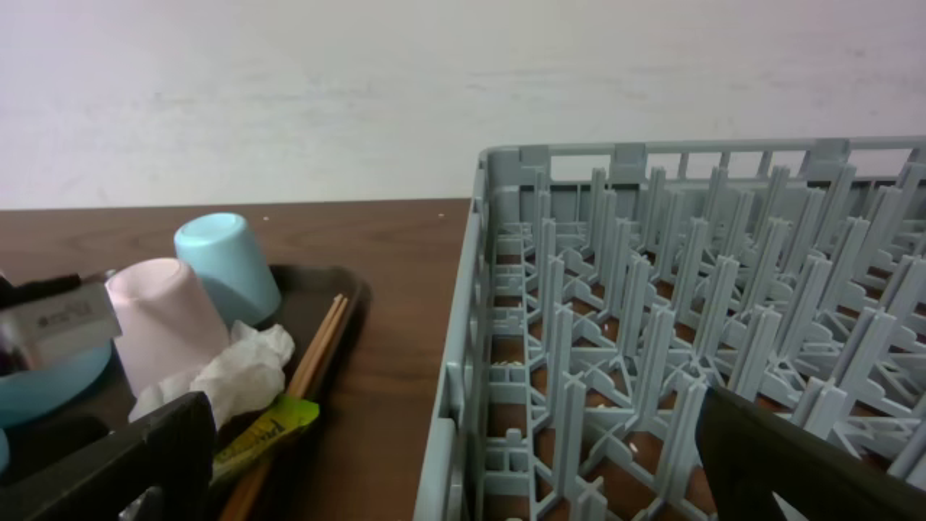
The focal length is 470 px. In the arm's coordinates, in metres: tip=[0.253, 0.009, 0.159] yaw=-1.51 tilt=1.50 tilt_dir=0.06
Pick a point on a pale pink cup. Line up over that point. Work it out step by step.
Pale pink cup: at (175, 333)
Where the gripper would land: below the image
Offset right in the image ~ -0.202 m
Offset up in the image ~ 0.186 m
Image right, in the arm's axes = (cos(yaw), sin(yaw)) = (cos(-1.51), sin(-1.51)) = (0.061, -0.998)
Image up, in the arm's axes = (-sin(yaw), cos(yaw)) = (0.998, 0.061)
Move = offset right * image right + offset up * image up = -0.202 * (0.061, -0.998) + 0.186 * (0.998, 0.061) = (0.173, 0.213) m
Target = tip + move = (0.253, 0.009) + (0.173, 0.213) = (0.426, 0.222) m
Length of the move = sqrt(0.173**2 + 0.213**2) = 0.274 m
Lined up before the move (within 0.02 m)? 0.274 >= 0.02, so no
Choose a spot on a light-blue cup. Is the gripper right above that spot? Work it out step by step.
Light-blue cup: at (217, 245)
Where the gripper would land: below the image
Offset right in the image ~ -0.197 m
Offset up in the image ~ 0.257 m
Image right, in the arm's axes = (cos(yaw), sin(yaw)) = (cos(-1.51), sin(-1.51)) = (0.061, -0.998)
Image up, in the arm's axes = (-sin(yaw), cos(yaw)) = (0.998, 0.061)
Move = offset right * image right + offset up * image up = -0.197 * (0.061, -0.998) + 0.257 * (0.998, 0.061) = (0.244, 0.212) m
Target = tip + move = (0.253, 0.009) + (0.244, 0.212) = (0.497, 0.221) m
Length of the move = sqrt(0.244**2 + 0.212**2) = 0.323 m
Lined up (within 0.02 m)? 0.323 >= 0.02, so no
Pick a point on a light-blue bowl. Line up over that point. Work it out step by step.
Light-blue bowl: at (36, 391)
Where the gripper would land: below the image
Offset right in the image ~ -0.292 m
Offset up in the image ~ 0.160 m
Image right, in the arm's axes = (cos(yaw), sin(yaw)) = (cos(-1.51), sin(-1.51)) = (0.061, -0.998)
Image up, in the arm's axes = (-sin(yaw), cos(yaw)) = (0.998, 0.061)
Move = offset right * image right + offset up * image up = -0.292 * (0.061, -0.998) + 0.160 * (0.998, 0.061) = (0.142, 0.301) m
Target = tip + move = (0.253, 0.009) + (0.142, 0.301) = (0.395, 0.310) m
Length of the move = sqrt(0.142**2 + 0.301**2) = 0.333 m
Lined up before the move (within 0.02 m)? 0.333 >= 0.02, so no
